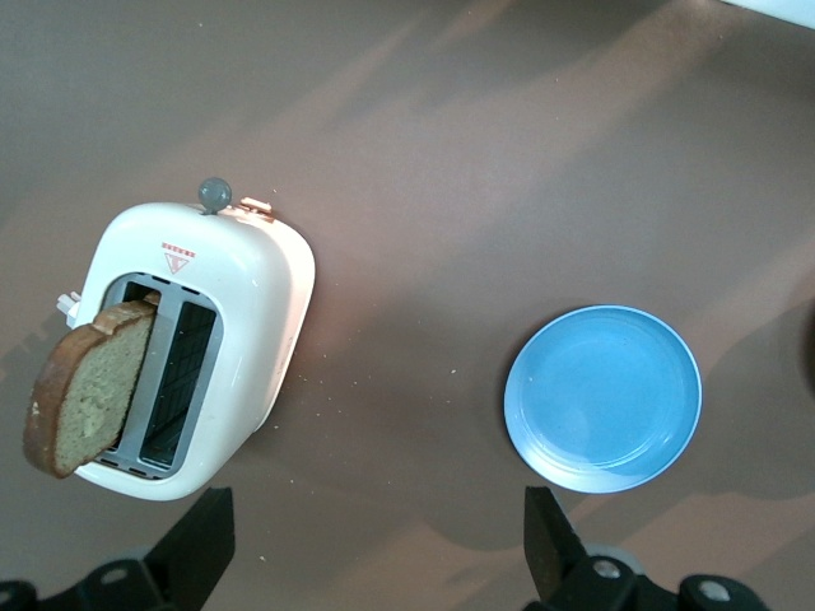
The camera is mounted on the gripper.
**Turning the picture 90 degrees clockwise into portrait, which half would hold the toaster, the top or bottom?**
top

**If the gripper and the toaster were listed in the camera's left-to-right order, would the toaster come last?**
no

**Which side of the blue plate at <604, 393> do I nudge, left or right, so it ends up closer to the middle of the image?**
right

